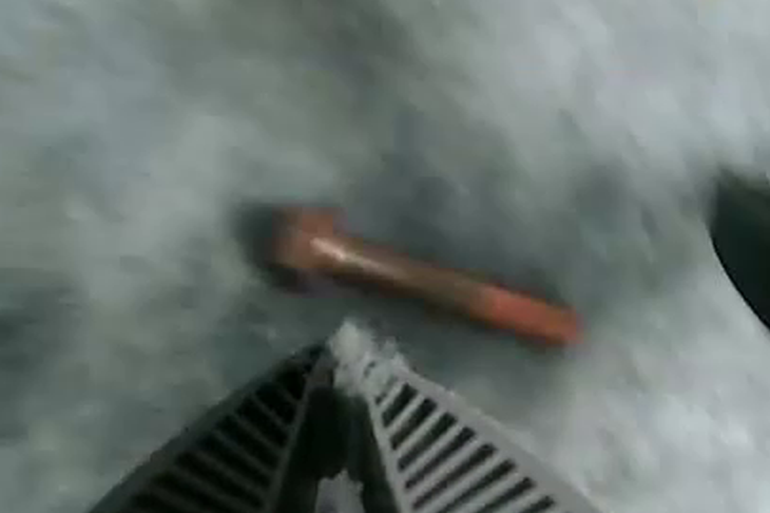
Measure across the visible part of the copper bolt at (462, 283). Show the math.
Real size ≈ 7.2 cm
Endpoints: (278, 232), (575, 315)
Size in pixels = √((575 − 278)² + (315 − 232)²) = 308 px
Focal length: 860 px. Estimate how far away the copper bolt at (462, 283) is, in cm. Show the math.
Distance = focal length × real size / size in pixels = 860 × 7.2 / 308 = 20.1 cm
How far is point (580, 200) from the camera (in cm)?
21.2
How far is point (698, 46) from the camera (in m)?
0.231
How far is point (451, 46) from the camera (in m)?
0.208
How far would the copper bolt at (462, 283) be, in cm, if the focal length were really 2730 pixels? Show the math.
Distance = focal length × real size / size in pixels = 2730 × 7.2 / 308 = 63.8 cm
